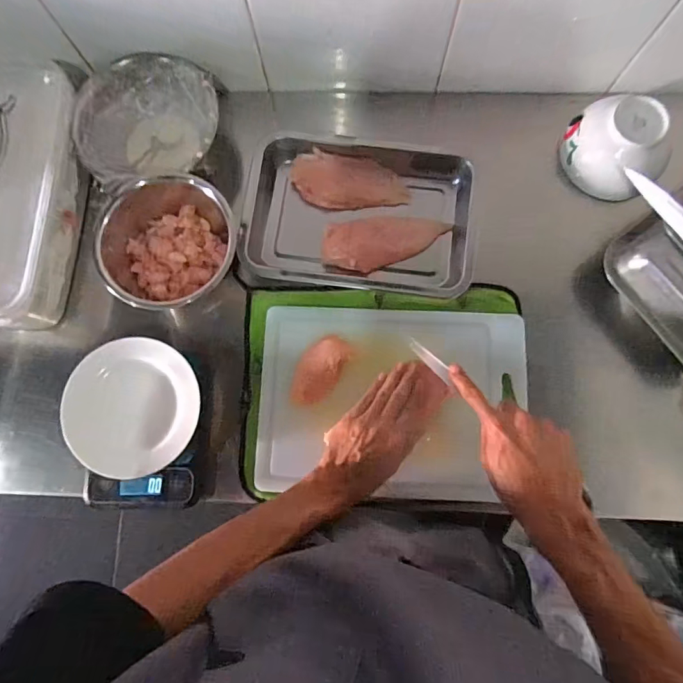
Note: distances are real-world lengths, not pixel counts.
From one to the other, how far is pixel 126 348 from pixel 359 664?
0.431 m

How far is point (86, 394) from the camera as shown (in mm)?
544

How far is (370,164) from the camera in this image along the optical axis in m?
0.629

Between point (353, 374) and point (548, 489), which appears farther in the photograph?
point (353, 374)

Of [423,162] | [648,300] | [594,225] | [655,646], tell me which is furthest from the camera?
[594,225]

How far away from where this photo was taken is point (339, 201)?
2.088ft

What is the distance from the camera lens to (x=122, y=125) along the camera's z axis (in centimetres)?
63.6

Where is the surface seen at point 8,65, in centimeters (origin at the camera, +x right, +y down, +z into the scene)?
(-41.9, -34.7, 56.3)

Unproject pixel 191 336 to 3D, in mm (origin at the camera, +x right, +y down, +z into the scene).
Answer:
(-243, -9, 727)

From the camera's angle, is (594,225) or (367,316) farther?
(594,225)

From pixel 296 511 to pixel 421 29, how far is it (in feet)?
2.458

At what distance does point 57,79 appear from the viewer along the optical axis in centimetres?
58.0

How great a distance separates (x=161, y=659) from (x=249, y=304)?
411mm

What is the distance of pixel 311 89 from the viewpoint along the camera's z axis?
29.64 inches

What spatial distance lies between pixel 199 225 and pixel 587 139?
0.551 m

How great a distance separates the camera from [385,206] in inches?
25.39

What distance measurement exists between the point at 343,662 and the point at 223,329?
541 mm

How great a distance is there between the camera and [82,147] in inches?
23.54

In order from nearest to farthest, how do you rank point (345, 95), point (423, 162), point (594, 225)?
point (423, 162), point (594, 225), point (345, 95)

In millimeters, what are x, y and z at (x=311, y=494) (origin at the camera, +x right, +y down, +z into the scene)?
(-33, 167, 488)

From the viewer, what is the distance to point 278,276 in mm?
586

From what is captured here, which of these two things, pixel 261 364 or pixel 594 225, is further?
pixel 594 225

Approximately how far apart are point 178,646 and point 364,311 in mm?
422
